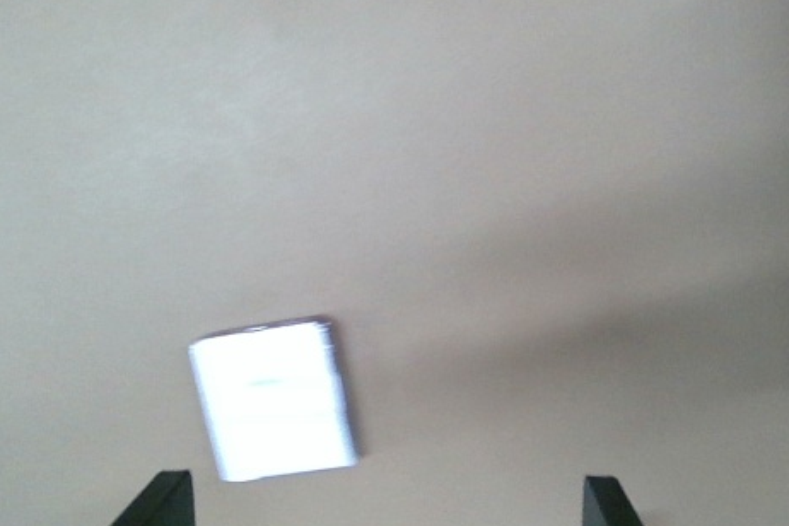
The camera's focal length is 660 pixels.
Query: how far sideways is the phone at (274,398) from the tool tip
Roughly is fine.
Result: 8 cm left.
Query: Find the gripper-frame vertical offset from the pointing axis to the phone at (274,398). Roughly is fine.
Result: 5 cm down.
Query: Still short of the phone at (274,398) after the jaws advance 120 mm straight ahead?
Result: yes
